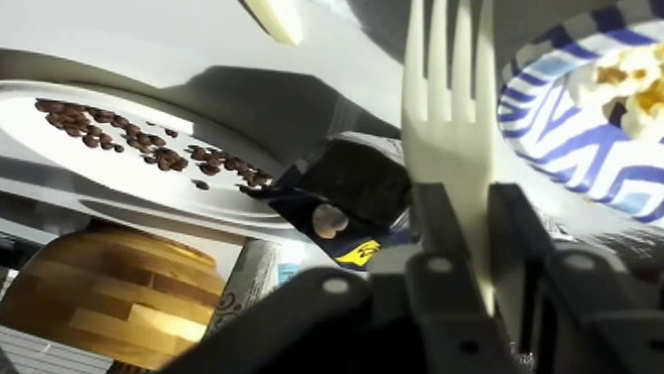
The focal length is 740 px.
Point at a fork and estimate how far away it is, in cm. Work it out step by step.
Location: (447, 112)
Opposite edges: (404, 150), (494, 150)
Size in pixels = 494 - 404 = 90 px
Physical size ≈ 2.2 cm
Depth = focal length · physical size / size in pixels = 740 · 2.2 / 90 = 18.1 cm
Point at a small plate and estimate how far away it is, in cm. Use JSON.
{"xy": [8, 99], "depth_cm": 41.7}
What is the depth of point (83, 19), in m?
0.326
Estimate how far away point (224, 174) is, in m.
0.517
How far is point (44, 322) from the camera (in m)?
0.802
